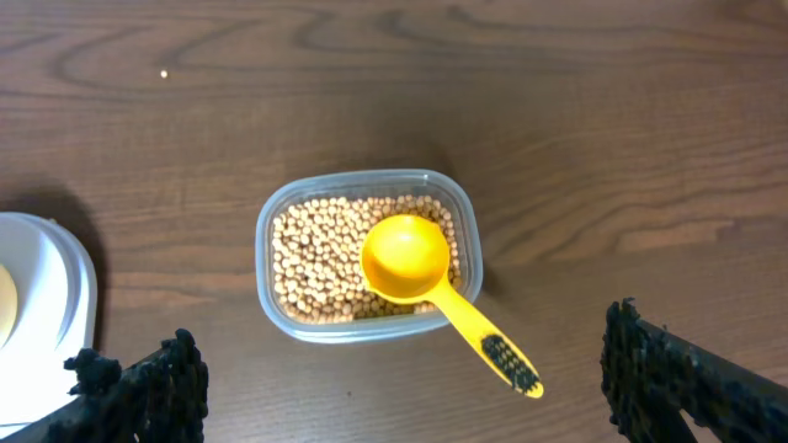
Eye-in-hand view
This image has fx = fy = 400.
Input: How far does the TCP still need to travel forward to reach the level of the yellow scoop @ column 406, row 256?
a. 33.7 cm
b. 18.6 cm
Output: b
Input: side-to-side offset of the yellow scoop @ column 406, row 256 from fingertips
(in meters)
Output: Right by 0.011 m.
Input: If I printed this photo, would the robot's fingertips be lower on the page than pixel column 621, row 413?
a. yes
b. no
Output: b
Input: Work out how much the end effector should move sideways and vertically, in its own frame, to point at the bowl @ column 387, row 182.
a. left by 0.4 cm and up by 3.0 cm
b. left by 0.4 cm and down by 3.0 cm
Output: b
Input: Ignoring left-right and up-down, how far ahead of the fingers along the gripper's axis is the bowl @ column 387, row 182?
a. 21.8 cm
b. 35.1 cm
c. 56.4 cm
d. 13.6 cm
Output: a
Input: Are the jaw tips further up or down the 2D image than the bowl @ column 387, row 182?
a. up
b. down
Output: b
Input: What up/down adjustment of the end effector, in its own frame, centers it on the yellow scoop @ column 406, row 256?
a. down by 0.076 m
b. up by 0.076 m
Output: a
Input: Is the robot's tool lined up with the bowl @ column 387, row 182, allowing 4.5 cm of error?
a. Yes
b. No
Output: a
